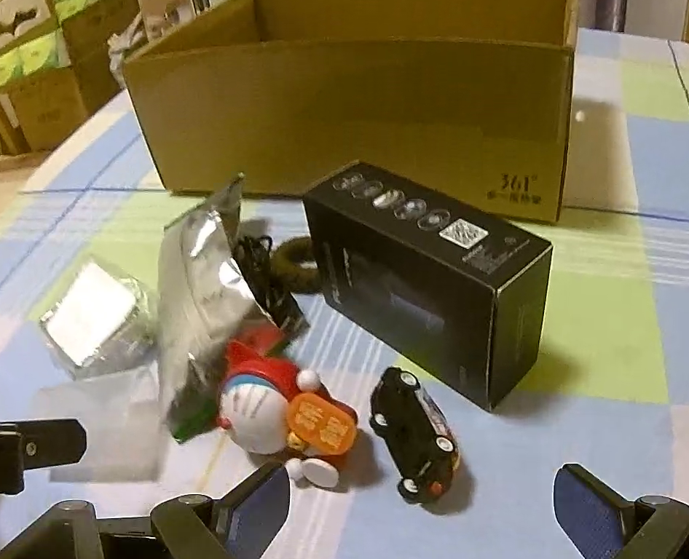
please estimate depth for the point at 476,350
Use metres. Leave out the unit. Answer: 0.244
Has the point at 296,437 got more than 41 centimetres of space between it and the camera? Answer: No
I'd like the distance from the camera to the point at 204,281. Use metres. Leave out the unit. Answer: 0.297
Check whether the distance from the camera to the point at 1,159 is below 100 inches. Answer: Yes
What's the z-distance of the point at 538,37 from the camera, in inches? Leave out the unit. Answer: 18.6
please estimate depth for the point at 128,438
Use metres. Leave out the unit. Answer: 0.289
